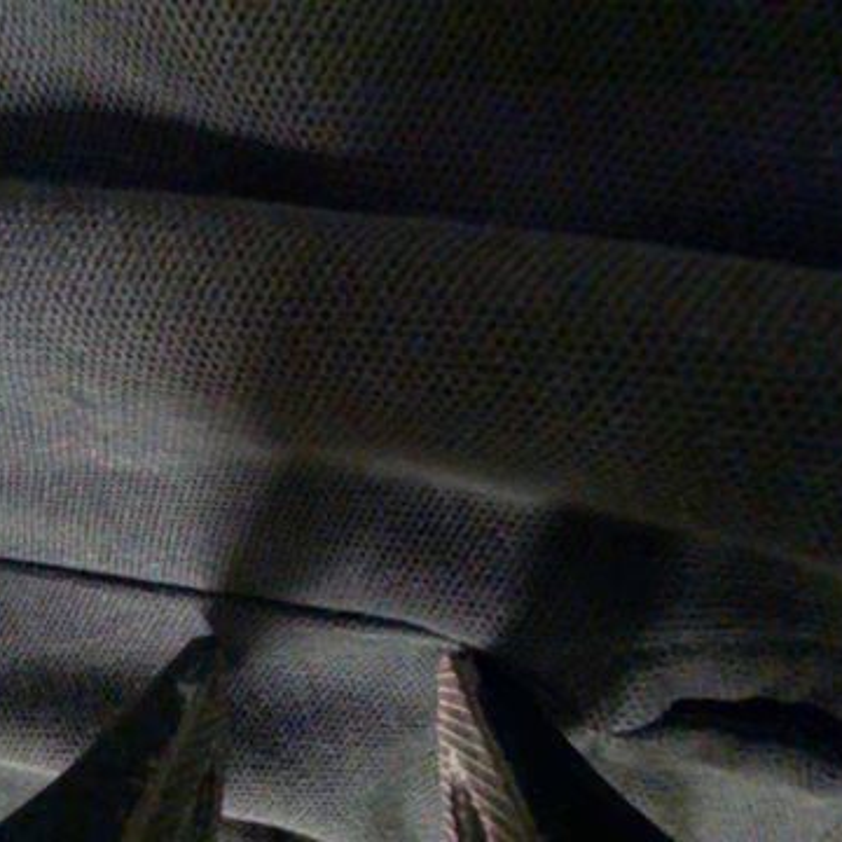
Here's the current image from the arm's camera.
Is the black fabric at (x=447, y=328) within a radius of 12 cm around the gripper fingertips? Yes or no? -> yes
